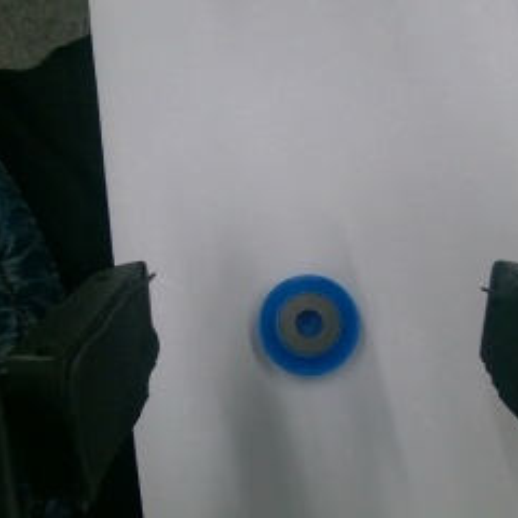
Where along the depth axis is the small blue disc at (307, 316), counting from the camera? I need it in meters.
0.140 m.
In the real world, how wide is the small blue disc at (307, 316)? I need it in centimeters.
2.9 cm.
